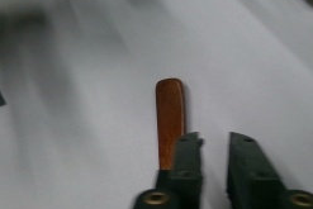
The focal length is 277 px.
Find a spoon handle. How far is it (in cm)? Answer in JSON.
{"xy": [170, 112], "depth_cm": 14.6}
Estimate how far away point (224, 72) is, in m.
0.158
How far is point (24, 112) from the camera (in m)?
0.174
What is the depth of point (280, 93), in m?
0.144
